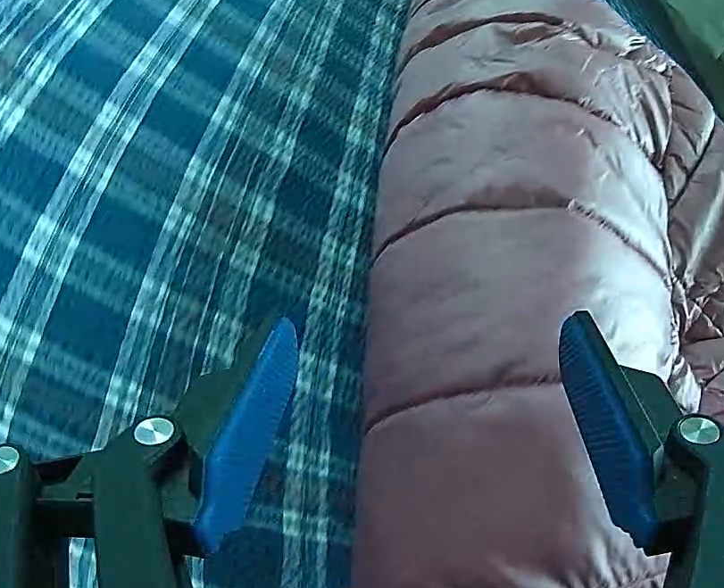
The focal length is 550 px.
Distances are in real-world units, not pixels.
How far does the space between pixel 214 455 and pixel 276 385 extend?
0.106ft

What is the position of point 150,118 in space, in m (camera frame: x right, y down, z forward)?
(-0.082, -0.063, 0.191)

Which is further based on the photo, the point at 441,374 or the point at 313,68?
the point at 313,68

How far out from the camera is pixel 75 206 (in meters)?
0.163

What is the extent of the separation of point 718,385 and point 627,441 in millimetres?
220

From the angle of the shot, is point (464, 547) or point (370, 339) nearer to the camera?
point (464, 547)

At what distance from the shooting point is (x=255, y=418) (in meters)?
0.097

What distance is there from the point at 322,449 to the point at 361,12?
0.250m

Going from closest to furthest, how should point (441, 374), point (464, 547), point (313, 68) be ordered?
point (464, 547) < point (441, 374) < point (313, 68)

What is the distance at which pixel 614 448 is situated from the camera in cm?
8.4

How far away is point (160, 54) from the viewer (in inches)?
7.96

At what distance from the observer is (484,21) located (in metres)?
0.246

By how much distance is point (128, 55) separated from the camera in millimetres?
193

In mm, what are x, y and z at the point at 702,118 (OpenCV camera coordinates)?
(190, -93, 255)

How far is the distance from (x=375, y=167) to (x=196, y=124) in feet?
0.294

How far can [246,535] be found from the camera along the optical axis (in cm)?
15.8

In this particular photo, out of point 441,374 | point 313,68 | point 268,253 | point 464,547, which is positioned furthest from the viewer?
point 313,68

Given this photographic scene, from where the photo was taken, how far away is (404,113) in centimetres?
23.5

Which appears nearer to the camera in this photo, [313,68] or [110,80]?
[110,80]

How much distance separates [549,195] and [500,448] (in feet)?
0.320

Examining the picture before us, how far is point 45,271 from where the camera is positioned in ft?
0.492

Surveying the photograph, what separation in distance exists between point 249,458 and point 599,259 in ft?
0.475

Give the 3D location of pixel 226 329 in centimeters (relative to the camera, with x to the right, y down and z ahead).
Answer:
(-4.5, 1.3, 18.2)
